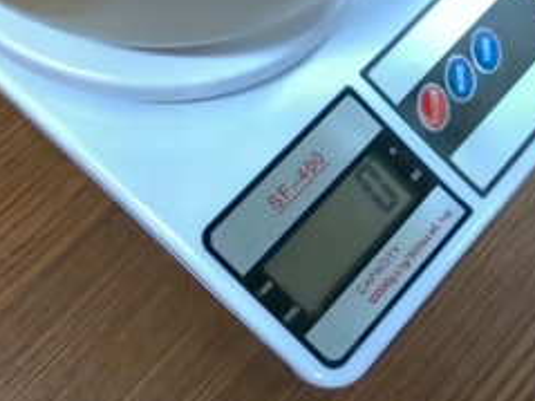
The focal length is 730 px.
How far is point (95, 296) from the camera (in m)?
0.222
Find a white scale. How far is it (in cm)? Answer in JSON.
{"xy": [318, 151], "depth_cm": 22.0}
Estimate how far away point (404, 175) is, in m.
0.226
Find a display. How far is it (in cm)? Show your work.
Position in the image: (323, 254)
Endpoints: (288, 293), (395, 175)
Span in the image = √((395 - 288)² + (293 - 175)²) = 159 px
Physical span ≈ 5.0 cm
Distance from the camera = focal length × physical span / span in the image = 730 × 5.0 / 159 = 23.0 cm
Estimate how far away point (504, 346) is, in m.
0.238
